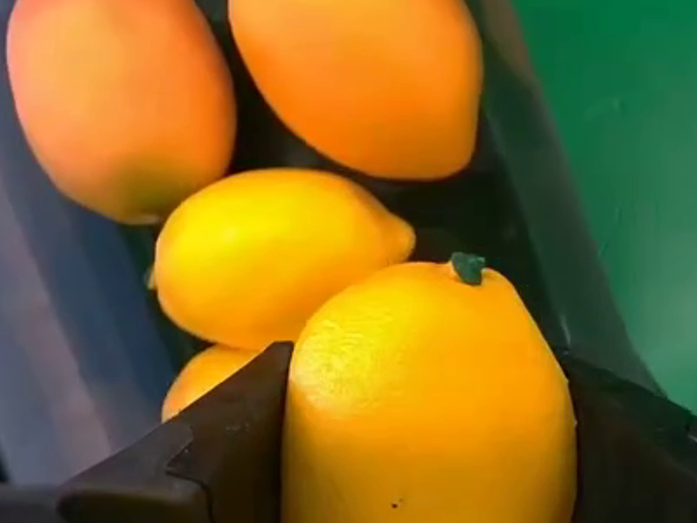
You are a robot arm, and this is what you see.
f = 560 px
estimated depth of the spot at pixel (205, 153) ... 0.15 m
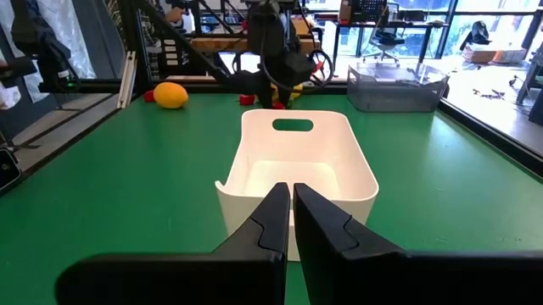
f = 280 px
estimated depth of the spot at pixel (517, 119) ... 2.23 m
